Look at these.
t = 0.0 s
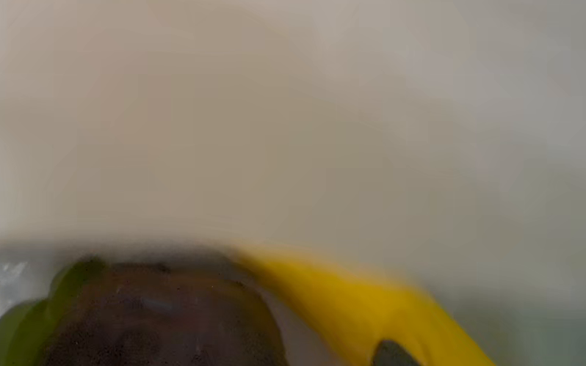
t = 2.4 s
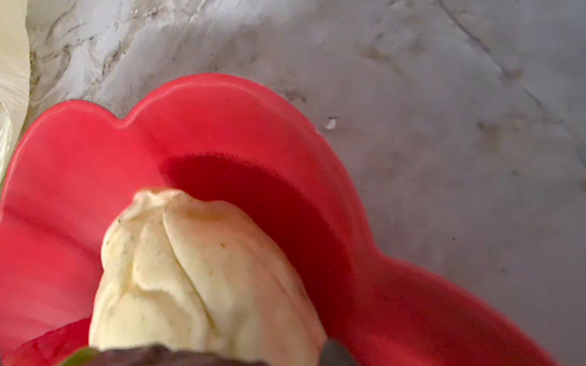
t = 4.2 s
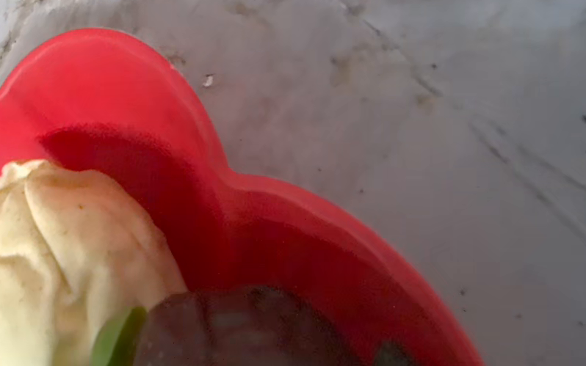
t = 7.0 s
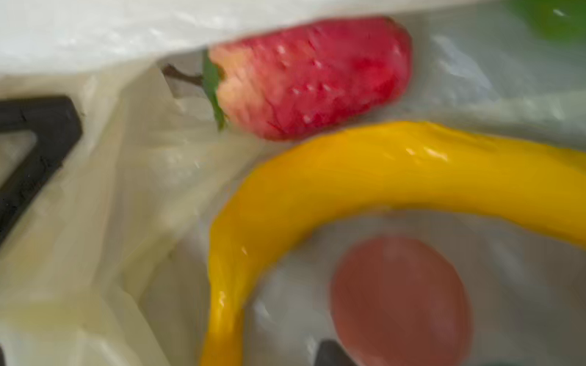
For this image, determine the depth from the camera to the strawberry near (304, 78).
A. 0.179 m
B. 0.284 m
A. 0.179 m
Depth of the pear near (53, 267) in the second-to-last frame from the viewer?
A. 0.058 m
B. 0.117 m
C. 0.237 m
B. 0.117 m
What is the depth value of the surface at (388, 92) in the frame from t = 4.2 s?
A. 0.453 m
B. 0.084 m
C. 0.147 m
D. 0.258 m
C. 0.147 m
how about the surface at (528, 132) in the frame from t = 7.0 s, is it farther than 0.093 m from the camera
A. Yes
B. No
A. Yes
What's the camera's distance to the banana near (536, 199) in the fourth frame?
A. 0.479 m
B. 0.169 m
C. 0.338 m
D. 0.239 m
B. 0.169 m
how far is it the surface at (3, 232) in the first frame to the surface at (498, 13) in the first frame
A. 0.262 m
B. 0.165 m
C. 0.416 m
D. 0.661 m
B. 0.165 m
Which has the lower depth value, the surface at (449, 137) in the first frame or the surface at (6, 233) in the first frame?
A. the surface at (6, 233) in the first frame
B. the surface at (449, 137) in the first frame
A. the surface at (6, 233) in the first frame
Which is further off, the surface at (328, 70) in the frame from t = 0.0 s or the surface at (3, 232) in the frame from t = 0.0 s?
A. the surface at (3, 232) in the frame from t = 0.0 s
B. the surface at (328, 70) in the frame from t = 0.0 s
B. the surface at (328, 70) in the frame from t = 0.0 s
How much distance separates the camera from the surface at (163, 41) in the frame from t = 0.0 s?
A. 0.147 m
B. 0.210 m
A. 0.147 m
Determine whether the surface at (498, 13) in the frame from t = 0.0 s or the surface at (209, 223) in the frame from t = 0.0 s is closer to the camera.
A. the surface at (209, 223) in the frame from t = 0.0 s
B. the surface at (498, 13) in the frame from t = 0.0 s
A. the surface at (209, 223) in the frame from t = 0.0 s
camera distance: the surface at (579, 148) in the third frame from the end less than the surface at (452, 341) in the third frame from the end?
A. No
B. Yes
A. No
